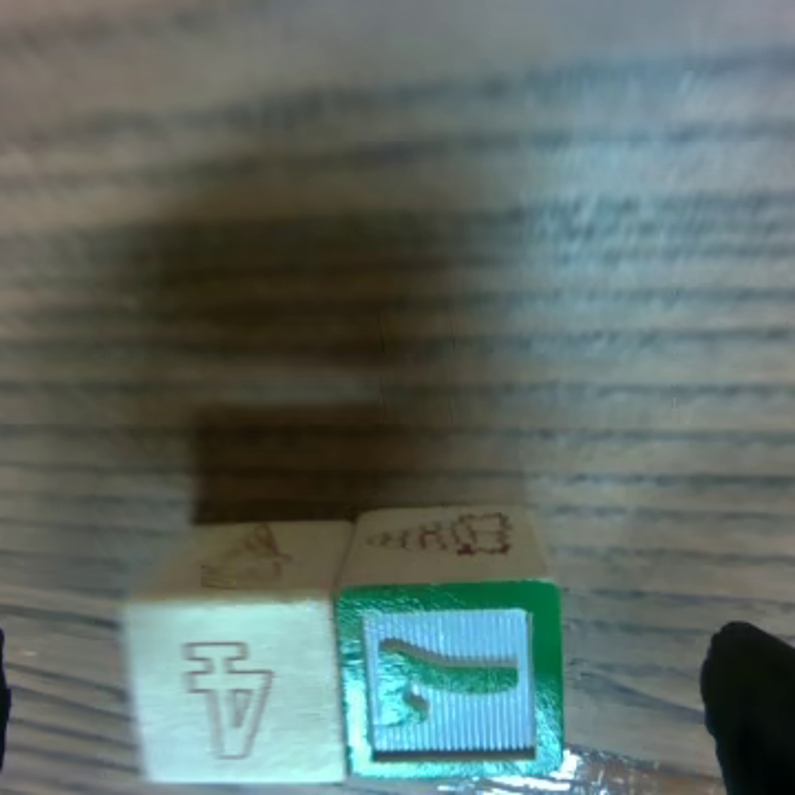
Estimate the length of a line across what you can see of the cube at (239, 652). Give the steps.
Actual size ≈ 3.0 cm
Edges: (126, 652), (334, 652)
Apparent size = 334 - 126 = 208 px
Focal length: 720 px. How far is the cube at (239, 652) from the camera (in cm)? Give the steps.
Distance = focal length × actual size / apparent size = 720 × 3.0 / 208 = 10.4 cm
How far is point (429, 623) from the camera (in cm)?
9.7
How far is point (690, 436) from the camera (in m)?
0.12
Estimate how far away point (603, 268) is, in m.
0.12
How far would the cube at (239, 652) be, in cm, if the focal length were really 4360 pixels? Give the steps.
Distance = focal length × actual size / apparent size = 4360 × 3.0 / 208 = 62.9 cm
